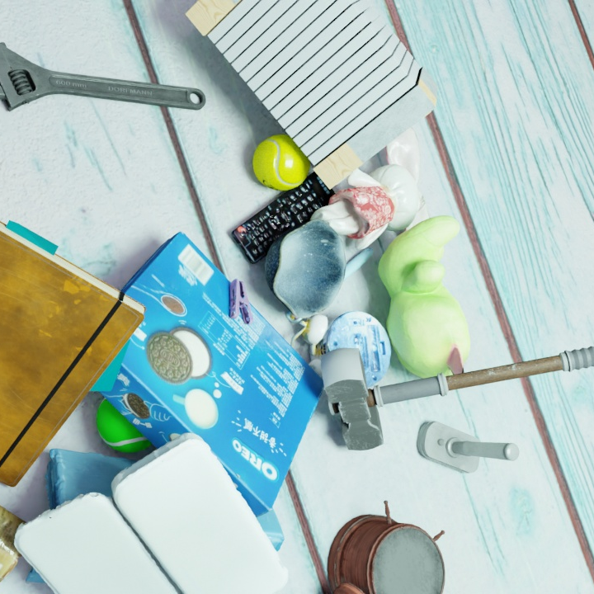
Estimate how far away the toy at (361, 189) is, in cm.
92.5
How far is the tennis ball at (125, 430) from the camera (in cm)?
74.3
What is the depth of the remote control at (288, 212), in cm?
90.1
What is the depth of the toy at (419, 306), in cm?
90.2
